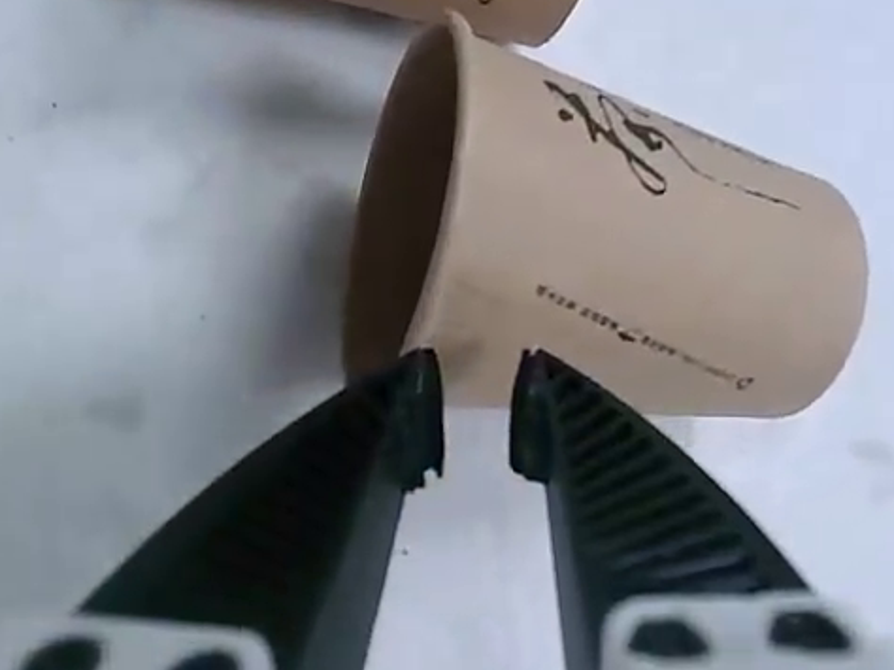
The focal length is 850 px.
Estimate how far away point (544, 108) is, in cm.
13.4
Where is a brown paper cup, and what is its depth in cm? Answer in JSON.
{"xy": [540, 212], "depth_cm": 12.8}
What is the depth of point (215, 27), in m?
0.200
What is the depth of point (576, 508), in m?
0.096
